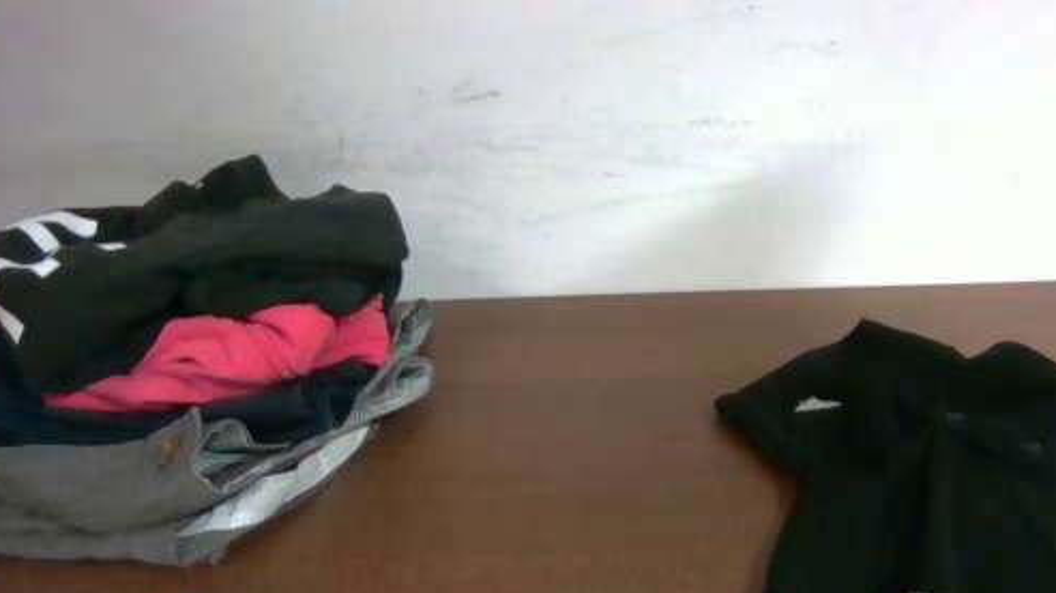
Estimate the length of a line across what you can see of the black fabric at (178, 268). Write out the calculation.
True span ≈ 21.5 cm
Opposite edges: (1, 318), (394, 209)
Span in the image = √((394 - 1)² + (318 - 209)²) = 408 px
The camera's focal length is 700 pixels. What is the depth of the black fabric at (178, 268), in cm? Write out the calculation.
Depth = focal length × true span / span in the image = 700 × 21.5 / 408 = 36.9 cm
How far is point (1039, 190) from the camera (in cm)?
58.8
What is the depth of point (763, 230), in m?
0.600
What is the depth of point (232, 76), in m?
0.530
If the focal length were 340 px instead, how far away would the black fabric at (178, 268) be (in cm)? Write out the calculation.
Depth = focal length × true span / span in the image = 340 × 21.5 / 408 = 17.9 cm
